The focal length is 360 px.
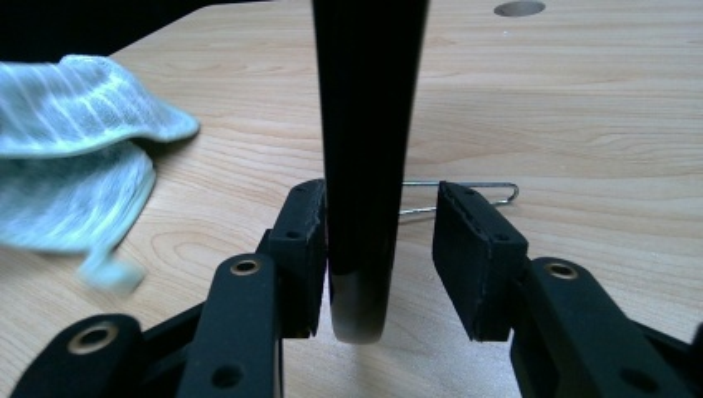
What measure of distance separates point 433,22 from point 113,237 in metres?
0.362

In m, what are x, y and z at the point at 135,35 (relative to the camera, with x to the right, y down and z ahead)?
(-0.684, -0.517, 1.133)

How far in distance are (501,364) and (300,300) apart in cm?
9.5

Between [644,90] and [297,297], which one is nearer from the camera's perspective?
[297,297]

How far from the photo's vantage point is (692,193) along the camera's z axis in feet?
0.558

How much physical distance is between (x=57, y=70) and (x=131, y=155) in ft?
0.250

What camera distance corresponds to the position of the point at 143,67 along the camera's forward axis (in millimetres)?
465

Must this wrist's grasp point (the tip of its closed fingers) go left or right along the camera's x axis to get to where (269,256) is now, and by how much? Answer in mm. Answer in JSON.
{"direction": "left", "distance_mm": 25}

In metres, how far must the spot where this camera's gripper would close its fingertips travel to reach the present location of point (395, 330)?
0.061

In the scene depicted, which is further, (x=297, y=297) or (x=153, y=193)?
(x=153, y=193)

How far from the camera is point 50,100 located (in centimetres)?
24.5

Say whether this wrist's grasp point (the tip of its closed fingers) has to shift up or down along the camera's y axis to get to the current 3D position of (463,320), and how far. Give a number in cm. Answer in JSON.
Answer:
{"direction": "down", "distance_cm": 2.2}

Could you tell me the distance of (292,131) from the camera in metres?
0.278

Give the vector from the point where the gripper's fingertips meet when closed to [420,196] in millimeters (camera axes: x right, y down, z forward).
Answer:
(30, -8, 89)

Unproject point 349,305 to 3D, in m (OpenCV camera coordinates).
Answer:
(0.000, 0.025, 0.085)

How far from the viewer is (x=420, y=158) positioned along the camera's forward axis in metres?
0.227

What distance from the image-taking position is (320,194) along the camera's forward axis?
0.097m

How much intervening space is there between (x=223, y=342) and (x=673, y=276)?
17.4 cm

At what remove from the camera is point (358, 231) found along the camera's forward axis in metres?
0.071

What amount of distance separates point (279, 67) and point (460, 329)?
32.4 cm

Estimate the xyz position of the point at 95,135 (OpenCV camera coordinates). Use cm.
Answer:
(-17.6, -4.4, 24.7)

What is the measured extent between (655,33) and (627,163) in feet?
0.569

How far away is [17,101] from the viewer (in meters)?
0.232

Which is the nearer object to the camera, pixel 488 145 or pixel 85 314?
pixel 85 314

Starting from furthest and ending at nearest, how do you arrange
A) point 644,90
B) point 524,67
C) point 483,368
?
point 524,67, point 644,90, point 483,368

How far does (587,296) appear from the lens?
0.061 m

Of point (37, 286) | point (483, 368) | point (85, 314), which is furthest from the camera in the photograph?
point (37, 286)
